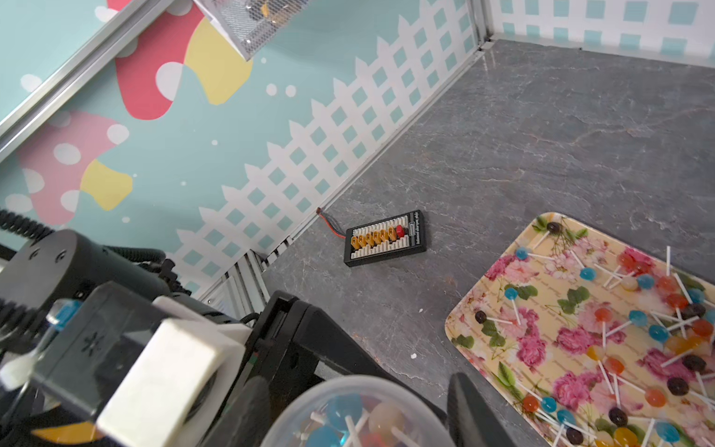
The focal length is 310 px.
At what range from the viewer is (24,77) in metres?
0.42

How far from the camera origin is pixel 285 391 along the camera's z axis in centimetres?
15.3

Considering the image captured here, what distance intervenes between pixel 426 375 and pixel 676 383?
0.774ft

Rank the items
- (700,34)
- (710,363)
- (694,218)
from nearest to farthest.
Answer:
(710,363) → (694,218) → (700,34)

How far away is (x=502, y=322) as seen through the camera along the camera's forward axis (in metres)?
0.39

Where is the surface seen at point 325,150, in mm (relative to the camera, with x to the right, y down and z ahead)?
(-73, -155, 707)

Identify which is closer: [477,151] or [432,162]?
[477,151]

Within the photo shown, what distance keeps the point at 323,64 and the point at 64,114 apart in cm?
42.5

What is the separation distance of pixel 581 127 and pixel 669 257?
0.22m

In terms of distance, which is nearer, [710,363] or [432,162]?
[710,363]

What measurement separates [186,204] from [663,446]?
2.359 feet

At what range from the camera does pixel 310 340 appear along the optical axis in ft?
0.53

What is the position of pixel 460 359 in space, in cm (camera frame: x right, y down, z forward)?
(13.0, 15.9, 39.6)

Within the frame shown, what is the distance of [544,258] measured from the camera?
408mm

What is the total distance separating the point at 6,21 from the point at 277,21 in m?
0.34

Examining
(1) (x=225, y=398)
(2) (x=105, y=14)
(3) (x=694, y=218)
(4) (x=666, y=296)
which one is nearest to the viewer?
(1) (x=225, y=398)

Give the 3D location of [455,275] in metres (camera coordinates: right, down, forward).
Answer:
(0.142, 0.071, 0.457)

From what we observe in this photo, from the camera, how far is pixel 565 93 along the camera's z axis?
53.6cm

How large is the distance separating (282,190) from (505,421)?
0.66 metres

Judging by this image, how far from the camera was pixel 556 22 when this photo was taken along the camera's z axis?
0.62m

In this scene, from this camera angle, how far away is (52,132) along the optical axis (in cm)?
45.9

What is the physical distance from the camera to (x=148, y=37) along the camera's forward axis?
1.520 feet
